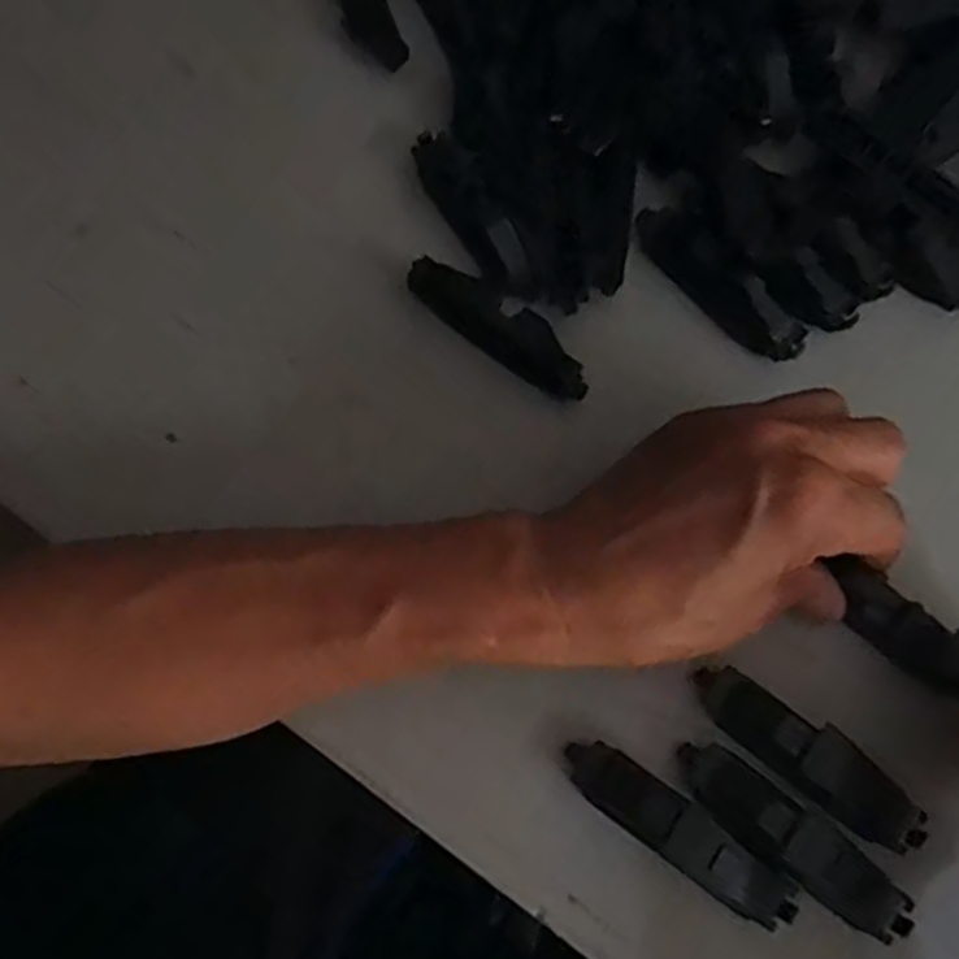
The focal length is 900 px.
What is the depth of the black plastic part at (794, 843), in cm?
28.5
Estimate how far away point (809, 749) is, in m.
0.277
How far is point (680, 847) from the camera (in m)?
0.275
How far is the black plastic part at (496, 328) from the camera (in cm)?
34.2
